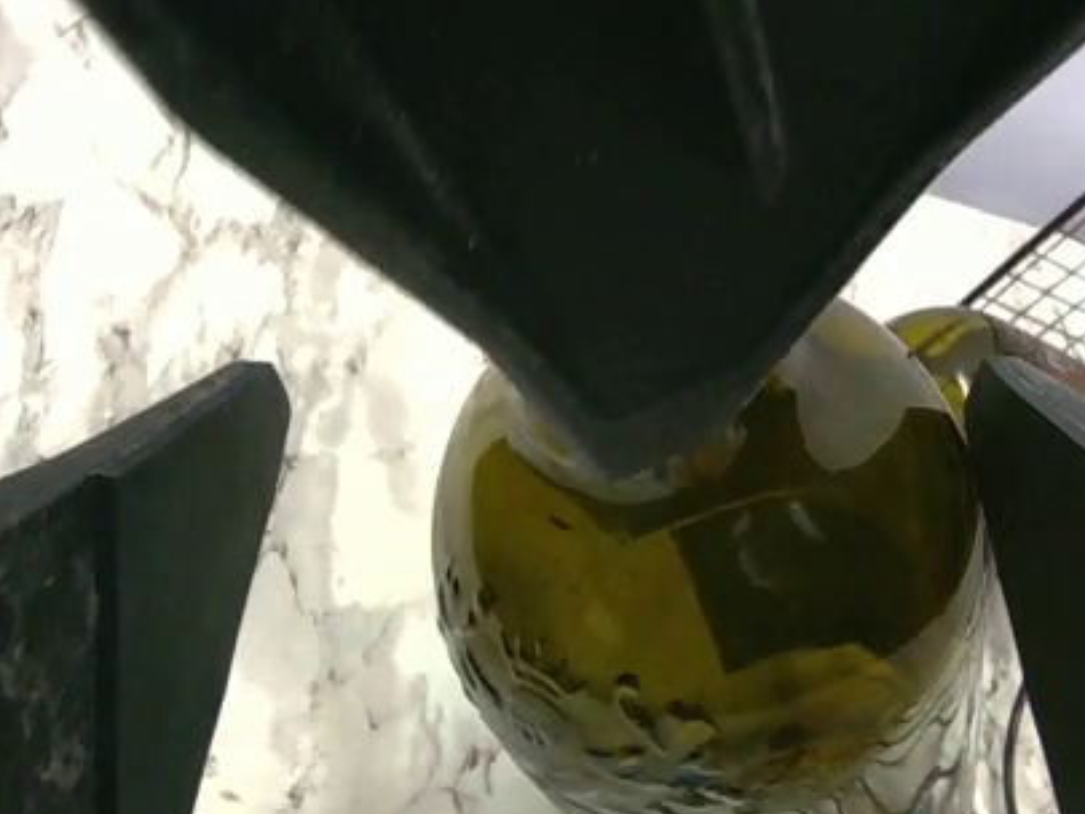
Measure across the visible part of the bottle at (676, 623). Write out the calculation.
Real span ~ 6.3 cm
Edge pixels: (457, 664), (989, 565)
Span in the image = sqrt((989 - 457)**2 + (664 - 565)**2) = 541 px
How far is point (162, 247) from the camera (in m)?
0.326
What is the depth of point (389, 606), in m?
0.298
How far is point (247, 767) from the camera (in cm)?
26.0
